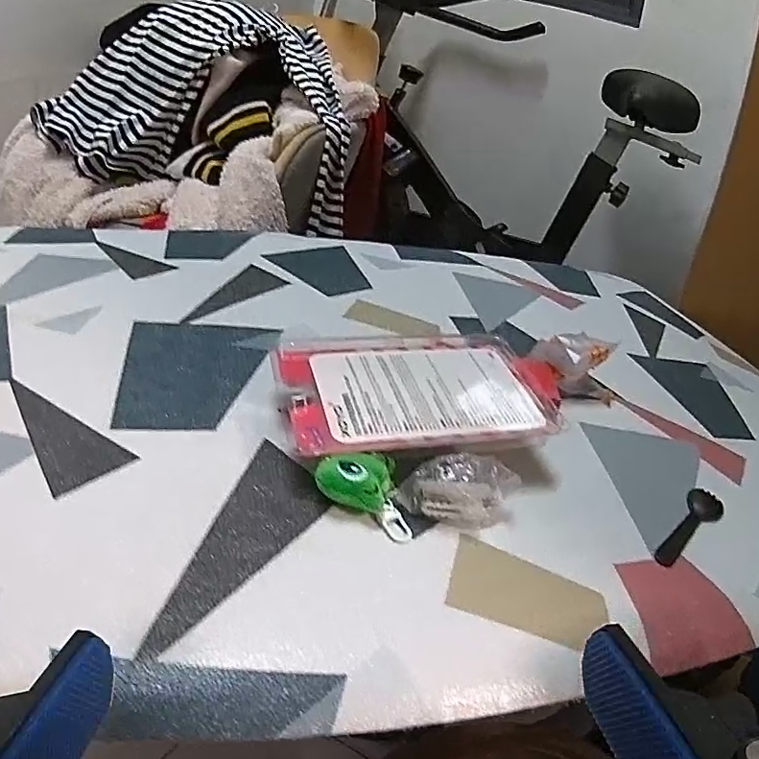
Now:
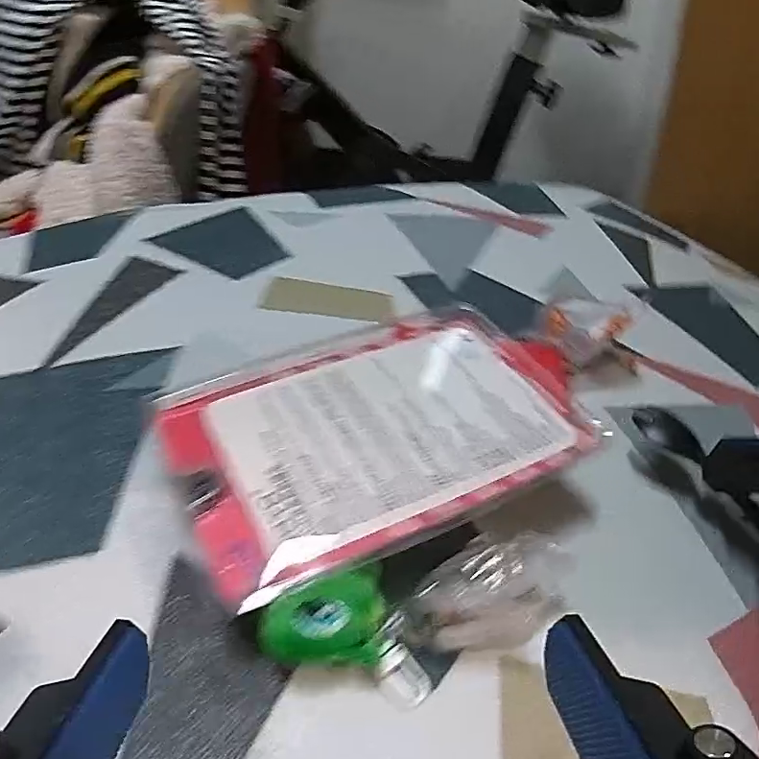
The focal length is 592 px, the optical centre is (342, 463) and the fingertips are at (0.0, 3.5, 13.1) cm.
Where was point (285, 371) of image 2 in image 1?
[366, 348]
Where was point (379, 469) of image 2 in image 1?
[409, 410]
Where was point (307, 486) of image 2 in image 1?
[363, 408]
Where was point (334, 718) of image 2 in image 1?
[348, 538]
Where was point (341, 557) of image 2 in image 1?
[373, 446]
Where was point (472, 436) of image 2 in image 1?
[474, 406]
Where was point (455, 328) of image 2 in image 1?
[484, 348]
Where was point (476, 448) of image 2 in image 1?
[474, 414]
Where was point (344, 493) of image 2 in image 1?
[384, 417]
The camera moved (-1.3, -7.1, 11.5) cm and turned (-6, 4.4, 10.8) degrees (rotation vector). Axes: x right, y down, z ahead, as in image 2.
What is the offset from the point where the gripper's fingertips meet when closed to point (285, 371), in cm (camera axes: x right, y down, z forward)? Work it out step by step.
Same point in image 1: (366, 348)
Lens distortion: small
With the camera's turn undone = (366, 348) rotated by (6, -4.4, -10.8) degrees = (292, 284)
Parallax in y = 284 - 371 = -87 px
Pixels from centre = 284 - 463 = -179 px
Depth = (focal length × move down - pixels from centre × move ahead) / parallax = (592 × (-7.1) - (-179) × 11.5) / (-87) = (-4203.2 - (-2058.5)) / (-87) = -2144.7 / (-87) = 24.7 cm
Right of the camera = (x - centre x) × depth / focal length = (285 - 342) × 24.7 / 592 = -2.4 cm
Down from the camera = (y - centre y) × depth / focal length = (371 - 463) × 24.7 / 592 = -3.8 cm
Offset = (right, down, depth) - fingertips = (-2.4, -3.8, 24.7) - (0.0, 3.5, 13.1) = (-2.4, -7.3, 11.6) cm
If I closed now, would that point be between the fingertips? no
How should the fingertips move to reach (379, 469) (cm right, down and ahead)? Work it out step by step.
Same point in image 1: (409, 410)
Lens distortion: small
With the camera's turn undone = (409, 410) rotated by (6, -4.4, -10.8) degrees = (347, 340)
Parallax in y = 340 - 469 = -129 px
Pixels from centre = 340 - 463 = -123 px
Depth = (focal length × move down - pixels from centre × move ahead) / parallax = (592 × (-7.1) - (-123) × 11.5) / (-129) = (-4203.2 - (-1414.5)) / (-129) = -2788.7 / (-129) = 21.6 cm
Right of the camera = (x - centre x) × depth / focal length = (379 - 342) × 21.6 / 592 = 1.4 cm
Down from the camera = (y - centre y) × depth / focal length = (469 - 463) × 21.6 / 592 = 0.2 cm
Offset = (right, down, depth) - fingertips = (1.4, 0.2, 21.6) - (0.0, 3.5, 13.1) = (1.4, -3.3, 8.5) cm
If I closed now, would that point be between the fingertips? no
